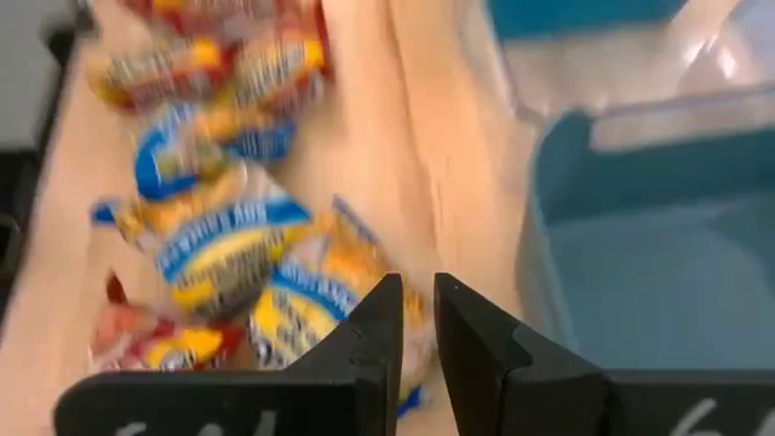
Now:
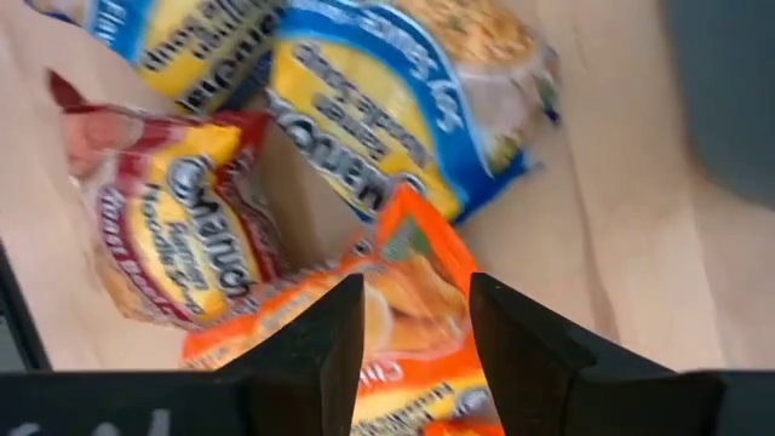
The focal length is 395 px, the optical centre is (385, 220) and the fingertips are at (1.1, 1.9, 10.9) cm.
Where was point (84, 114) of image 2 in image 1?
[121, 306]
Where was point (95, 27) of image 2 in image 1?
[157, 259]
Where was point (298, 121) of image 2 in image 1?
[263, 341]
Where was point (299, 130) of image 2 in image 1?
[263, 346]
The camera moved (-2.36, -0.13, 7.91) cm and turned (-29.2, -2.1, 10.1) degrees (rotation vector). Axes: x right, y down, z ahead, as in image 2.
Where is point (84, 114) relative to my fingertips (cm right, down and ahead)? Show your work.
Same point in image 1: (121, 306)
Lens distortion: small
Corrected for the turn = (121, 306) rotated by (29.2, 2.1, -10.1) degrees = (144, 145)
Shift in x = 144 - 84 = 60 px
Pixels from centre = 144 - 385 = -241 px
Depth = (focal length * move right - pixels from centre * move ahead) / shift = (395 * (-2.36) - (-241) * 7.91) / 60 = (-932.2 - (-1906.31)) / 60 = 974.11 / 60 = 16.2 cm
Right of the camera ≈ -12.5 cm
Down from the camera ≈ -4.4 cm
From the fingertips = (right, down, depth) - fingertips = (-12.5, -4.4, 16.2) - (1.1, 1.9, 10.9) = (-13.6, -6.3, 5.3) cm
Between the fingers? no
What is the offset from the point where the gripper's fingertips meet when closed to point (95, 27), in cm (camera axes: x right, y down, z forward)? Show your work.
Same point in image 1: (157, 259)
Lens distortion: small
Corrected for the turn = (157, 259) rotated by (29.2, 2.1, -10.1) degrees = (156, 92)
Shift in y = 92 - 27 = 65 px
Pixels from centre = 92 - 220 = -128 px
Depth = (focal length * move down - pixels from centre * move ahead) / shift = (395 * (-0.13) - (-128) * 7.91) / 65 = (-51.35 - (-1012.48)) / 65 = 961.13 / 65 = 14.8 cm
Right of the camera ≈ -11.0 cm
Down from the camera ≈ -7.3 cm
From the fingertips = (right, down, depth) - fingertips = (-11.0, -7.3, 14.8) - (1.1, 1.9, 10.9) = (-12.1, -9.2, 3.9) cm
Between the fingers? no
